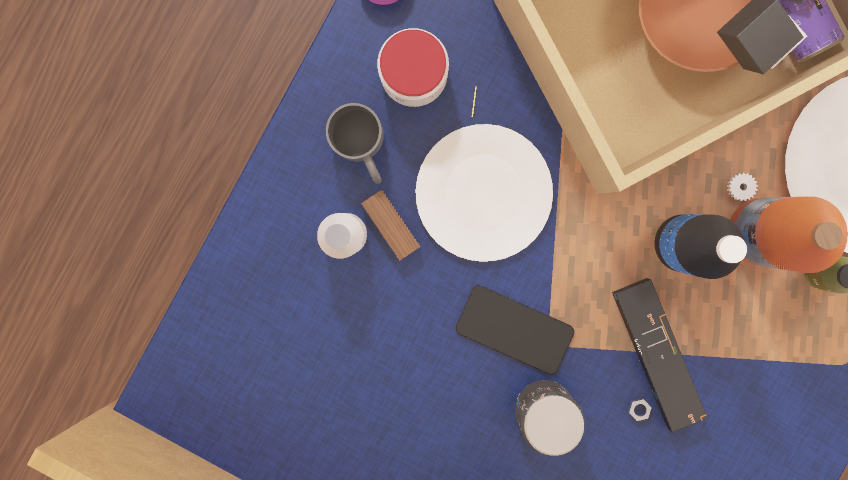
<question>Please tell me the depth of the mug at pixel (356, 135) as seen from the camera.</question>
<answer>1.85 m</answer>
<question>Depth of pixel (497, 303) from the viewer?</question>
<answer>1.85 m</answer>
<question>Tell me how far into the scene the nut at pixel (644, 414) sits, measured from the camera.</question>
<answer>1.85 m</answer>
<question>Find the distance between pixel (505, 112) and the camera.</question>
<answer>1.85 m</answer>
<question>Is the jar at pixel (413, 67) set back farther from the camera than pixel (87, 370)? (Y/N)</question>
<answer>N</answer>
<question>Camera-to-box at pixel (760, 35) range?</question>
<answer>1.66 m</answer>
